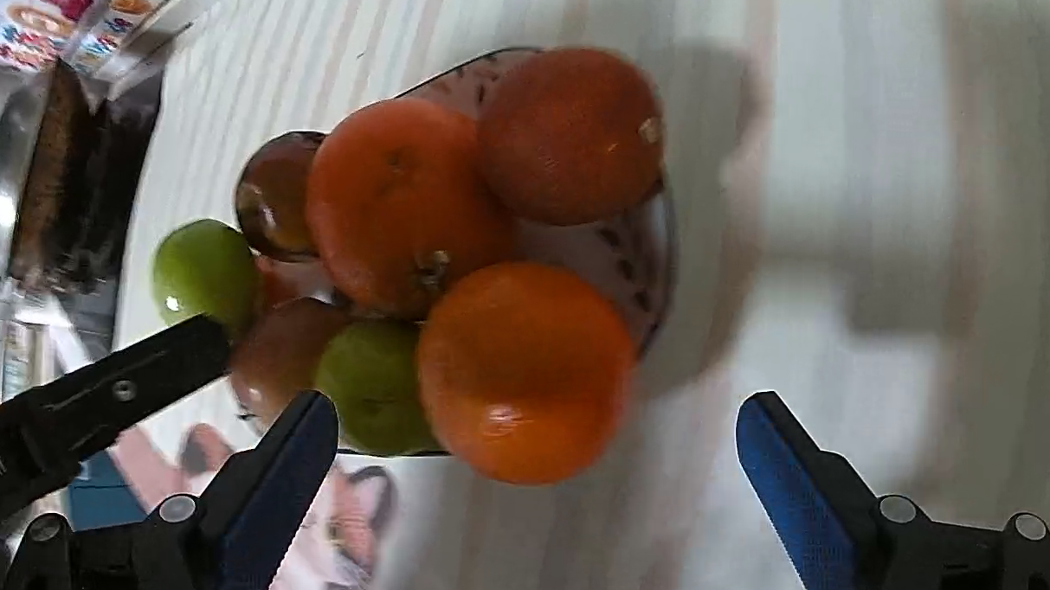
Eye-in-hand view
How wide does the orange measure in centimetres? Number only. 5.8
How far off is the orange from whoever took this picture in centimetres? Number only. 12.9
